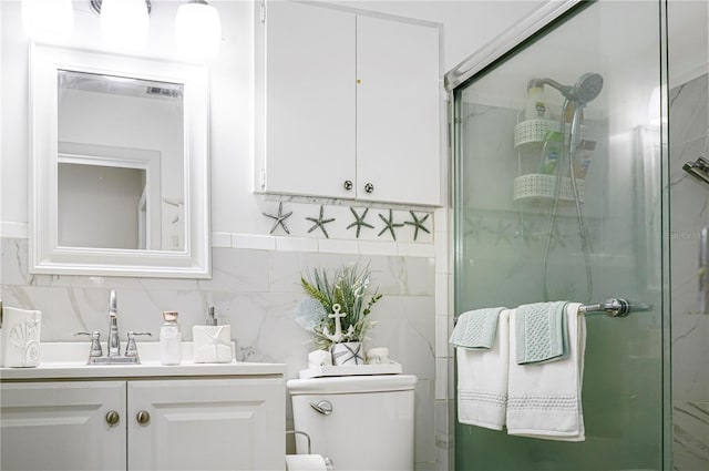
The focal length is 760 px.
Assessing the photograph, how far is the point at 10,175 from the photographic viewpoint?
212 cm

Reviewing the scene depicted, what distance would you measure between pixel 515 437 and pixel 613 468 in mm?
435

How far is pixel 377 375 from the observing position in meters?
2.33

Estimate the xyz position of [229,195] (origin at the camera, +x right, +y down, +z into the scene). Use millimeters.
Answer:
(-390, -125, 2363)

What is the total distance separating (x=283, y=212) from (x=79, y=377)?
2.91 ft

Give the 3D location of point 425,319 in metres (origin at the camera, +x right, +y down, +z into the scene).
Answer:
(0.24, 0.29, 2.58)

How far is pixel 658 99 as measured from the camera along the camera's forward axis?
5.58 feet

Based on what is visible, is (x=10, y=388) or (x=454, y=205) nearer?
(x=10, y=388)

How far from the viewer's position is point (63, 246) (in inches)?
84.5

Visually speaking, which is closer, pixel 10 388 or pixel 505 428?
pixel 10 388

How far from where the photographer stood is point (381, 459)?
7.42 feet

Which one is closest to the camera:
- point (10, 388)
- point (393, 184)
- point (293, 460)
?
point (10, 388)

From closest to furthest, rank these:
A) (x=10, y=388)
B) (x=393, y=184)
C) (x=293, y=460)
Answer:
(x=10, y=388) → (x=293, y=460) → (x=393, y=184)

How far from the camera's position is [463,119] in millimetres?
2590

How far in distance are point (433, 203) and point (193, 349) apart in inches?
37.3

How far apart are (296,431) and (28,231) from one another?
0.95 m

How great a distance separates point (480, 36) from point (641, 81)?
113cm

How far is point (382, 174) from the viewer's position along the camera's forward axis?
253 centimetres

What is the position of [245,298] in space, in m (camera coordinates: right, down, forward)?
(-0.34, 0.20, 2.34)

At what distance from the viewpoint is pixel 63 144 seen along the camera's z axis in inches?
85.9

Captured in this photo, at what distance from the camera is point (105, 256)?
2184 mm

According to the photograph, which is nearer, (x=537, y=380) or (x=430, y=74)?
(x=537, y=380)

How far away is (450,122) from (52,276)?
140 cm
